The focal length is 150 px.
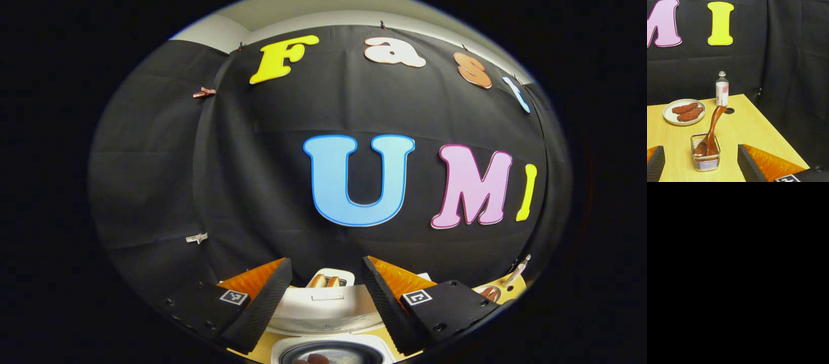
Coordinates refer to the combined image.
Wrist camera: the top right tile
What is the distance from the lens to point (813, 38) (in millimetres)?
734

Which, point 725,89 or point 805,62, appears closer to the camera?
point 725,89

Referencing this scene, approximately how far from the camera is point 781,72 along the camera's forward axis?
3.113 feet

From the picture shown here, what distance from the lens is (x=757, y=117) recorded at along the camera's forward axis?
2.124ft

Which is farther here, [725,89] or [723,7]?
[723,7]

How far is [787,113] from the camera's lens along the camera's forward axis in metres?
0.962

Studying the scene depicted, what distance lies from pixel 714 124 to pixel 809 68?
0.685 m

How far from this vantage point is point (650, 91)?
29.52 inches

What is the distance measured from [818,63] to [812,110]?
0.313 meters

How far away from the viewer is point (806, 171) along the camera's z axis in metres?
0.081

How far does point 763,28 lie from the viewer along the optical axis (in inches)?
36.18

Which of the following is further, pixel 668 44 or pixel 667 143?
pixel 668 44

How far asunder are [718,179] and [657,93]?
66.6 centimetres

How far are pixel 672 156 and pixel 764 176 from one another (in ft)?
1.370

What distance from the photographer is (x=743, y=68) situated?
3.168ft

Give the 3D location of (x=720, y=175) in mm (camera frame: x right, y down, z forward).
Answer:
(-30, 271, 354)

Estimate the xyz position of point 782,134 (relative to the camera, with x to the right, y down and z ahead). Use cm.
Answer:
(33.9, 35.6, 100.4)
